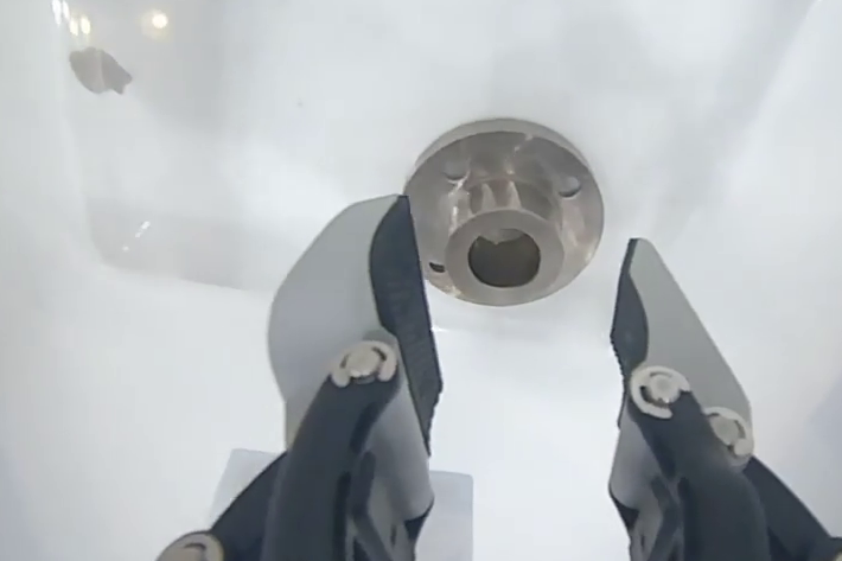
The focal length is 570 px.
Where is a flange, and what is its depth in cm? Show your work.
Pixel: (503, 211)
Edges: (485, 121), (529, 302)
Apparent size = √((529 − 485)² + (302 − 121)²) = 186 px
Physical size ≈ 4.8 cm
Distance = focal length × physical size / apparent size = 570 × 4.8 / 186 = 14.7 cm
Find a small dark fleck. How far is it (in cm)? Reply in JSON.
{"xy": [99, 70], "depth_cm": 13.2}
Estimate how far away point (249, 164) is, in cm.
14.8
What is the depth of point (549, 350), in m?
0.190
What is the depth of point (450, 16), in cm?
13.1
